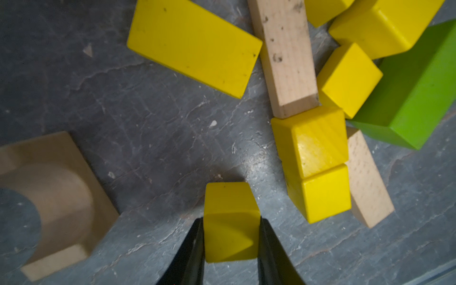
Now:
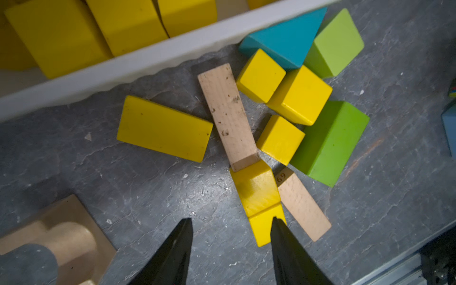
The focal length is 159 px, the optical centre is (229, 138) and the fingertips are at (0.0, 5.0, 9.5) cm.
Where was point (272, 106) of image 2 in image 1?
[348, 22]
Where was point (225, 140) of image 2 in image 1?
[276, 68]
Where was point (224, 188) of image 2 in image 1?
[262, 146]
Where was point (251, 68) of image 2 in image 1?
out of view
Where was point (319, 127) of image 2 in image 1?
[409, 62]
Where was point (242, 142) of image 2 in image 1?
[298, 75]
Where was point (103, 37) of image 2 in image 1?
out of view
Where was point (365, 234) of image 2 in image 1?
[424, 227]
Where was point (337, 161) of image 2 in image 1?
[433, 111]
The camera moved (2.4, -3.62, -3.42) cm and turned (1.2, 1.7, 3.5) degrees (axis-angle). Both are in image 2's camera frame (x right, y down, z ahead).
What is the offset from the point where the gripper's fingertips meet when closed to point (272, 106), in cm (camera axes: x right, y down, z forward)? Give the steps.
Same point in image 1: (348, 22)
Lens distortion: small
Corrected for the turn = (348, 22) rotated by (-1.2, -1.7, -3.5) degrees = (332, 23)
Shift in y = 23 - 106 = -83 px
Pixels from centre = 23 - 138 = -115 px
Depth = (focal length · move down - pixels from centre · move ahead) / shift = (159 · (-3.62) - (-115) · (-3.42)) / (-83) = (-575.58 - 393.3) / (-83) = -968.88 / (-83) = 11.7 cm
Right of the camera ≈ 3.1 cm
Down from the camera ≈ -2.2 cm
From the fingertips = (right, down, depth) - fingertips = (3.1, -2.2, 11.7) - (0.0, 5.0, 9.5) = (3.1, -7.2, 2.2) cm
Between the fingers? no
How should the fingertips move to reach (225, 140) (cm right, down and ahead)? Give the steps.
Same point in image 1: (276, 68)
Lens distortion: small
Corrected for the turn = (276, 68) rotated by (-1.2, -1.7, -3.5) degrees = (266, 70)
Shift in y = 70 - 140 = -70 px
Pixels from centre = 70 - 138 = -68 px
Depth = (focal length · move down - pixels from centre · move ahead) / shift = (159 · (-3.62) - (-68) · (-3.42)) / (-70) = (-575.58 - 232.56) / (-70) = -808.14 / (-70) = 11.5 cm
Right of the camera = (x - centre x) · depth / focal length = (225 - 229) · 11.5 / 159 = -0.3 cm
Down from the camera = (y - centre y) · depth / focal length = (140 - 138) · 11.5 / 159 = 0.1 cm
From the fingertips = (right, down, depth) - fingertips = (-0.3, 0.1, 11.5) - (0.0, 5.0, 9.5) = (-0.3, -4.9, 2.0) cm
Between the fingers? no
